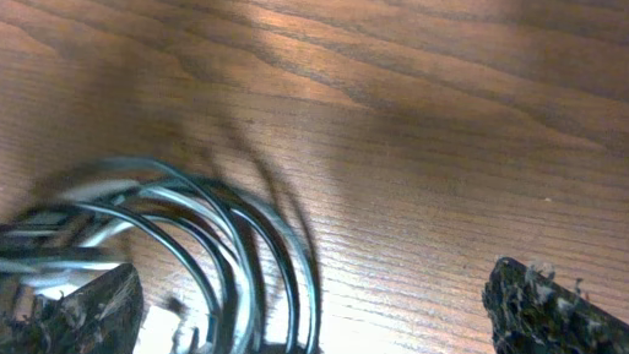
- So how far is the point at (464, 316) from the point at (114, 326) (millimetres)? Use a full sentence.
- A straight line from the point at (464, 316) to the point at (114, 326) would be 149 mm long.
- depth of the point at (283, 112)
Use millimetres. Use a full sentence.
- The point at (283, 112) lies at roughly 202 mm from the camera.
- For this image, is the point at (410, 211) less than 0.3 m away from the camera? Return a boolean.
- true
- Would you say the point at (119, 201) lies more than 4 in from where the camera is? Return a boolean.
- true
